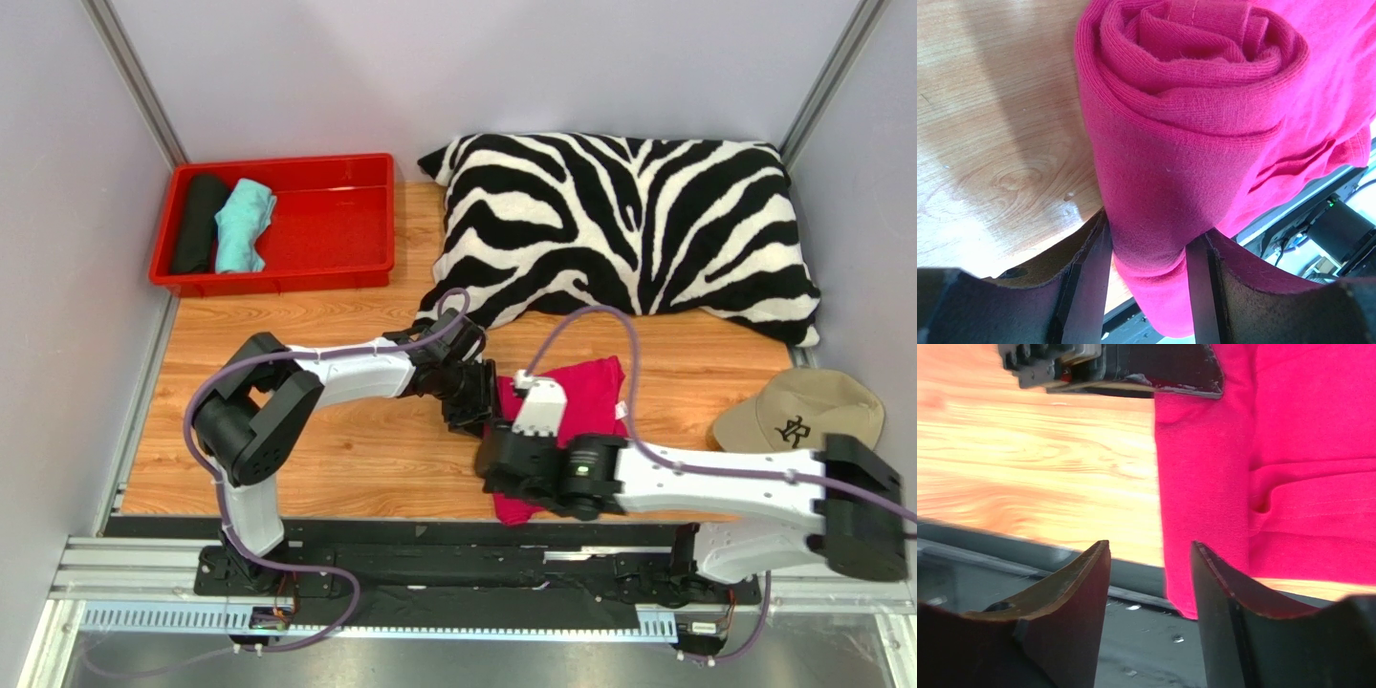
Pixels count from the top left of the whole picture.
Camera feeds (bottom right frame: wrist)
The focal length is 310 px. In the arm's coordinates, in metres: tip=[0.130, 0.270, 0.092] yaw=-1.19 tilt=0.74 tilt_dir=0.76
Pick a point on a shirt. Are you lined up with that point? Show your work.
Shirt: pixel (1338, 458)
Spot straight below the gripper: (1173, 530)
Offset right in the picture ≈ 0.093 m
Offset up in the picture ≈ 0.041 m
Picture right, in the arm's axes = (cos(yaw), sin(yaw)) = (cos(-1.19), sin(-1.19)) = (0.372, -0.928)
Picture up, in the arm's axes = (-sin(yaw), cos(yaw)) = (0.928, 0.372)
Move = offset right * picture right + offset up * picture up = 0.093 * (0.372, -0.928) + 0.041 * (0.928, 0.372) = (0.073, -0.071) m
Goal = tip + move = (0.130, 0.270) + (0.073, -0.071) = (0.203, 0.199) m
Length of the move = sqrt(0.073^2 + (-0.071)^2) = 0.102 m
Lined up (within 0.02 m)? 0.102 >= 0.02, so no
